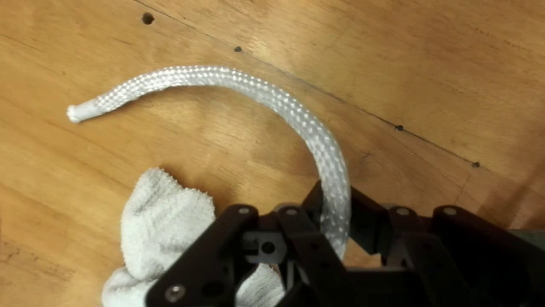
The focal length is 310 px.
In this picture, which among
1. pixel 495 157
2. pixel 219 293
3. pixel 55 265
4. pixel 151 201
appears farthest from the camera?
pixel 55 265

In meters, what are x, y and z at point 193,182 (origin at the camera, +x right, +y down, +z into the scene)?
(-0.067, 0.023, 0.263)

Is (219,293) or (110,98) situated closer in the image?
(219,293)

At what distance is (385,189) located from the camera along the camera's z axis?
256 millimetres

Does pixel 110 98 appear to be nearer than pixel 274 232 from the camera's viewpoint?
No

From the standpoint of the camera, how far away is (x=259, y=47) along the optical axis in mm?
251

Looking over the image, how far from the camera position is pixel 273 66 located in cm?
25.2

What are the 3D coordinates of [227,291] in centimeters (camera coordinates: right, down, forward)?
(-1.4, 4.0, 9.1)

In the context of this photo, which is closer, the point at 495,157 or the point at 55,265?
the point at 495,157

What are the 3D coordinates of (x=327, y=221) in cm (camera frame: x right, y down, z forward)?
(2.6, 3.1, 14.7)

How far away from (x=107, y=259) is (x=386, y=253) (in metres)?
0.248

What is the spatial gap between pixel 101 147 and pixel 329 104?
193 millimetres

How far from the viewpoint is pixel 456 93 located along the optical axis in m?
0.247

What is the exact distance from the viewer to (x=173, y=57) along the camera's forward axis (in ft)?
0.834

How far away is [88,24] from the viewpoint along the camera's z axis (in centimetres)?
25.5

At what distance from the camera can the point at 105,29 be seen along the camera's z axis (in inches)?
10.04

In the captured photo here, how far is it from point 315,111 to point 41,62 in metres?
0.230

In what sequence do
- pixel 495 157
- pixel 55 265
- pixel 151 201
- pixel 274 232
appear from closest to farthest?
1. pixel 274 232
2. pixel 151 201
3. pixel 495 157
4. pixel 55 265

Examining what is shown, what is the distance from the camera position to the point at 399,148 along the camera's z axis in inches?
9.94

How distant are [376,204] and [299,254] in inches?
2.23

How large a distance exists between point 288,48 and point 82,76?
0.563 ft

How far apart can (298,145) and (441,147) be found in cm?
11.4

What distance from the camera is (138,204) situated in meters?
0.223
